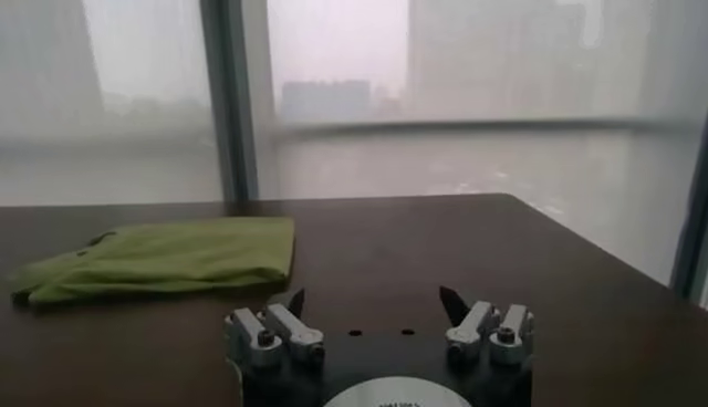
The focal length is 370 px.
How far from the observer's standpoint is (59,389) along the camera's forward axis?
0.890 feet

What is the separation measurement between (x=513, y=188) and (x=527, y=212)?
14.29 inches

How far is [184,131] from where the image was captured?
3.170 ft

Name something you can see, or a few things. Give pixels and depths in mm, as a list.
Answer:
- clothes (166, 257): 476 mm

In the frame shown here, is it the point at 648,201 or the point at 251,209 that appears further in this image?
the point at 648,201

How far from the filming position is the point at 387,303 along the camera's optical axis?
1.243 feet

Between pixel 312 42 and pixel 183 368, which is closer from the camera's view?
pixel 183 368

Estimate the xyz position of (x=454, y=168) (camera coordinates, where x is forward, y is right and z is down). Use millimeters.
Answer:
(994, 266, -112)

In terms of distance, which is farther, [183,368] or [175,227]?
[175,227]

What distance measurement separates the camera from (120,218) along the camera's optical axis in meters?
0.697

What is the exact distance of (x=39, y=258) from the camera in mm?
513

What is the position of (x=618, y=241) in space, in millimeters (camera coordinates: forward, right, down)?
(1040, 756, 92)

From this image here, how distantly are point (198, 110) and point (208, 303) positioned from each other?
2.380 feet

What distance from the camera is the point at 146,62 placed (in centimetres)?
92.0

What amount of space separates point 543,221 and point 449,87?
47.4 cm

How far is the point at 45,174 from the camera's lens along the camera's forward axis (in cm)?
97.1

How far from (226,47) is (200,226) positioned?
1.881 ft

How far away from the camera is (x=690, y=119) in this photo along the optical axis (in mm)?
952
